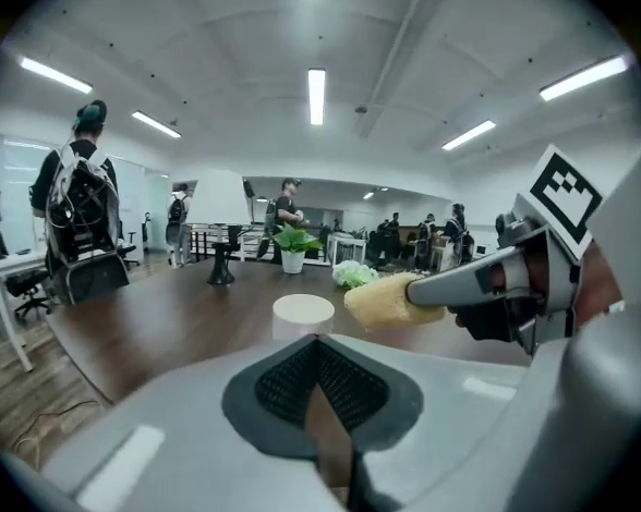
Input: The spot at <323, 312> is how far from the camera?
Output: Around 0.20 metres.
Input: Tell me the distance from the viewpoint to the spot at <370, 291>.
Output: Around 0.17 metres.
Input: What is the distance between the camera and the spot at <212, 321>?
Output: Around 0.28 metres.
